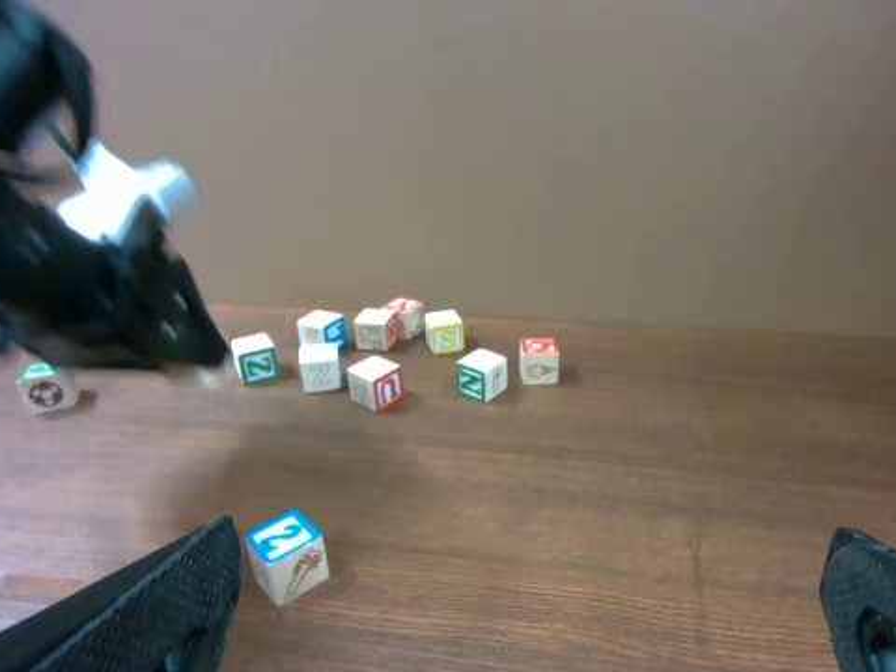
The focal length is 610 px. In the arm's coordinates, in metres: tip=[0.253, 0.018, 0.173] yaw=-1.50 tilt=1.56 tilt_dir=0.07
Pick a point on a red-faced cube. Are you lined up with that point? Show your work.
Red-faced cube: pixel (540, 346)
Where the gripper would land if it went straight down: below the picture
Error right in the picture ≈ 0.009 m
Error up in the picture ≈ 0.390 m
Picture right, in the arm's axes = (cos(yaw), sin(yaw)) = (cos(-1.50), sin(-1.50)) = (0.071, -0.997)
Picture up, in the arm's axes = (-sin(yaw), cos(yaw)) = (0.997, 0.071)
Move = error right * picture right + error up * picture up = 0.009 * (0.071, -0.997) + 0.390 * (0.997, 0.071) = (0.389, 0.019) m
Target = tip + move = (0.253, 0.018) + (0.389, 0.019) = (0.642, 0.037) m
Length of the move = sqrt(0.389^2 + 0.019^2) = 0.389 m
Lined up (within 0.02 m)? 0.389 >= 0.02, so no
